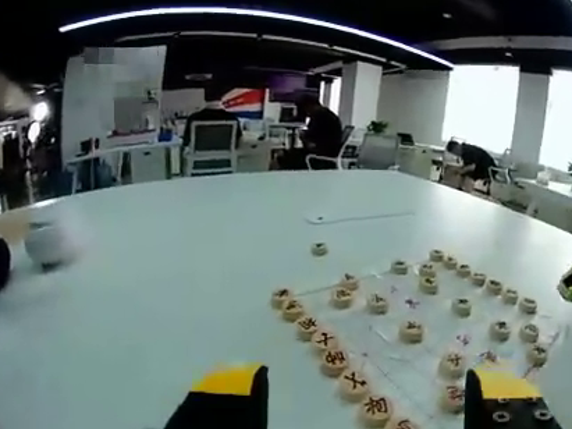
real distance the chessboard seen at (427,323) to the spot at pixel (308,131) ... 2.47m
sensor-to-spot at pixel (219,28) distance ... 4.18m
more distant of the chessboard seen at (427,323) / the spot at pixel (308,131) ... the spot at pixel (308,131)
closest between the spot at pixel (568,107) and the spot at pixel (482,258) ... the spot at pixel (482,258)
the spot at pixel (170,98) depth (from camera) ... 5.35m
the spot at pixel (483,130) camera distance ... 4.00m
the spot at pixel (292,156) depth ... 2.66m
